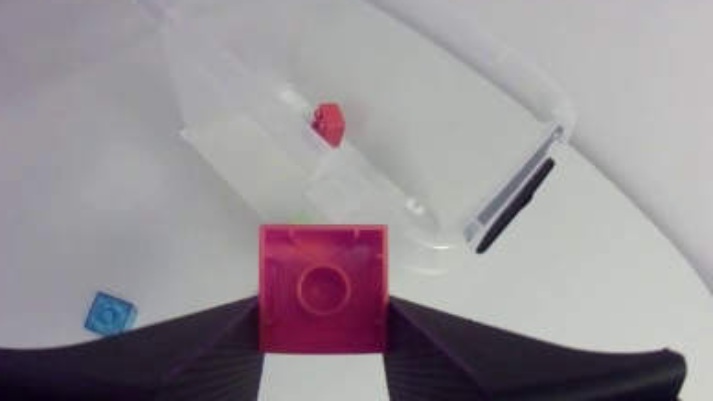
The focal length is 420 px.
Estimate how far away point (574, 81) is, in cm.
47.0
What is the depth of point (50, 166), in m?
0.349
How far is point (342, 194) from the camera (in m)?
0.183
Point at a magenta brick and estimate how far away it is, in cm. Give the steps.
Pixel: (326, 286)
Endpoints: (323, 225), (323, 352)
Size in the image = 352 - 225 = 127 px
Physical size ≈ 3.2 cm
Distance = focal length * physical size / size in the image = 420 * 3.2 / 127 = 10.6 cm
